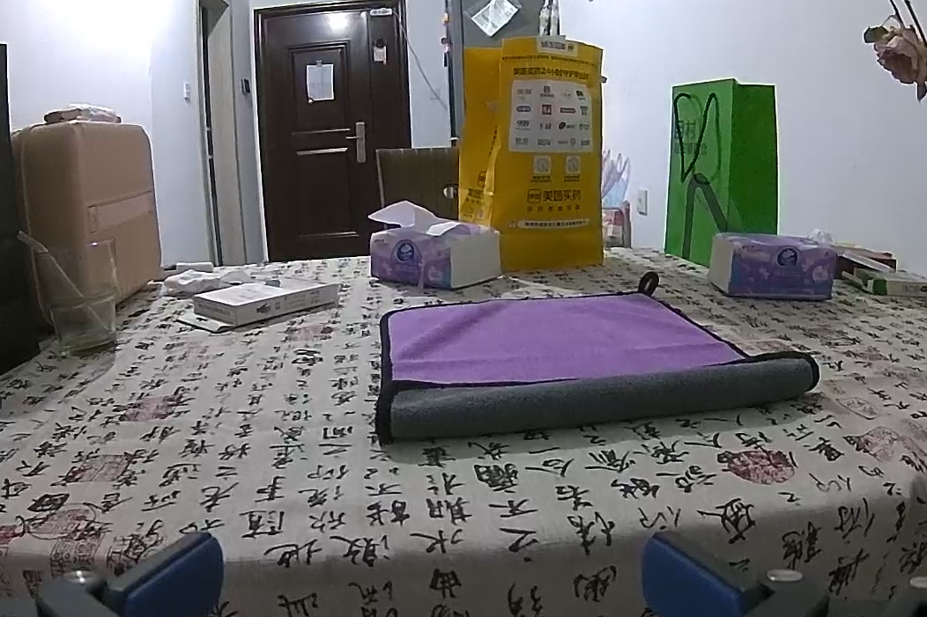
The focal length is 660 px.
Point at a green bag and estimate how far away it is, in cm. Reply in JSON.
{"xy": [724, 121], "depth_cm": 79.3}
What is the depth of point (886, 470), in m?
0.308
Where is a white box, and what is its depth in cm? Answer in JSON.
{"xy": [244, 304], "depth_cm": 64.6}
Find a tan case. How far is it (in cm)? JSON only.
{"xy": [87, 177], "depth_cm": 62.3}
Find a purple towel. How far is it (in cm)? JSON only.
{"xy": [602, 335], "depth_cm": 55.7}
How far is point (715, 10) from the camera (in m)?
1.448
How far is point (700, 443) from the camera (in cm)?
36.2
